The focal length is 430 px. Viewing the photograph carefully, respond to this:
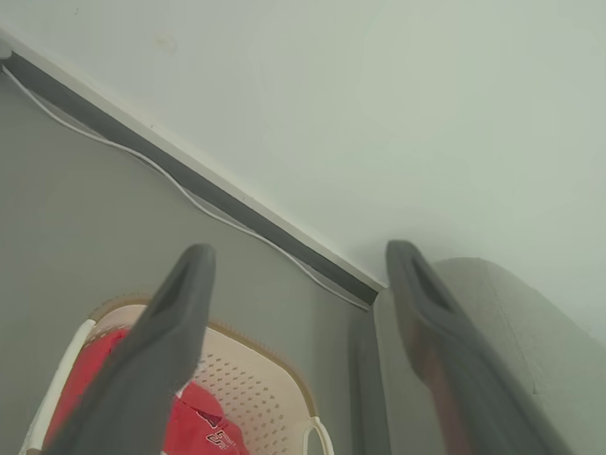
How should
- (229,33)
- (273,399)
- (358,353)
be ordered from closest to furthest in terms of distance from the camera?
(273,399)
(229,33)
(358,353)

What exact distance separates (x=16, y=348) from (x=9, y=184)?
0.240 meters

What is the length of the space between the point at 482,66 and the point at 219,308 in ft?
1.869

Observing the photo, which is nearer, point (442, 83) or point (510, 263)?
point (442, 83)

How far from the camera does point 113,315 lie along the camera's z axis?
434 millimetres

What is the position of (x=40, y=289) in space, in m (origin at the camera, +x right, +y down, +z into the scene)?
(-0.333, 0.078, 0.545)

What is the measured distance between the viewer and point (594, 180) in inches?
30.58

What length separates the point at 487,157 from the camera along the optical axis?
0.761 m

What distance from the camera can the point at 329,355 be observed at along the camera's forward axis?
845 millimetres

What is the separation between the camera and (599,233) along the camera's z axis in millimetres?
861

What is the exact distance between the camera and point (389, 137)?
748 millimetres

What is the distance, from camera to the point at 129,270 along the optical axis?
2.131 feet

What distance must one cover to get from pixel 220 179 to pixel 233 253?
0.142 meters

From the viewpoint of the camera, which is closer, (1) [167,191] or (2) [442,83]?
(2) [442,83]

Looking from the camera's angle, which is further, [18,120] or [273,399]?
[18,120]

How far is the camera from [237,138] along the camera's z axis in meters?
0.770

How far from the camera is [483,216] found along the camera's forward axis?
854 mm

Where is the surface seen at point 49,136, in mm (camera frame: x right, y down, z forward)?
(-405, -146, 687)

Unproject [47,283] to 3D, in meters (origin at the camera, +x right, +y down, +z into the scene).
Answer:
(-0.329, 0.073, 0.557)

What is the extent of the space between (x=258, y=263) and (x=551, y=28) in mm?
628

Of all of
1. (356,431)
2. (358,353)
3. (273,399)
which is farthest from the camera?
(358,353)

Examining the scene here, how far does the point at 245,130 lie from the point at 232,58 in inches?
5.02

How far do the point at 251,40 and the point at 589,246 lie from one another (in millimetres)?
791
